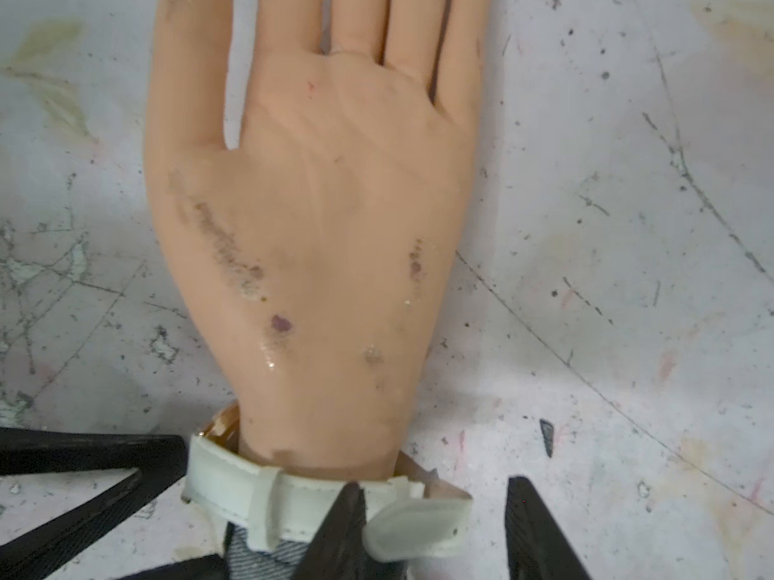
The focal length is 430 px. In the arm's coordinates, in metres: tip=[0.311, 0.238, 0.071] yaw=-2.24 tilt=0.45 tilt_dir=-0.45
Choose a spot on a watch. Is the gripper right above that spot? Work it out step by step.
Watch: pixel (235, 484)
Going straight down, the gripper lands at: (449, 412)
Error right in the image ≈ -0.053 m
Error up in the image ≈ -0.005 m
Image right, in the arm's axes = (cos(yaw), sin(yaw)) = (cos(-2.24), sin(-2.24)) = (-0.620, -0.784)
Image up, in the arm's axes = (-sin(yaw), cos(yaw)) = (0.784, -0.620)
Move = error right × image right + error up × image up = -0.053 × (-0.620, -0.784) + (-0.005) × (0.784, -0.620) = (0.029, 0.045) m
Target = tip + move = (0.311, 0.238) + (0.029, 0.045) = (0.340, 0.283) m
Length of the move = √(0.029² + 0.045²) = 0.054 m
Lined up (within 0.02 m)? 0.054 ≥ 0.02, so no
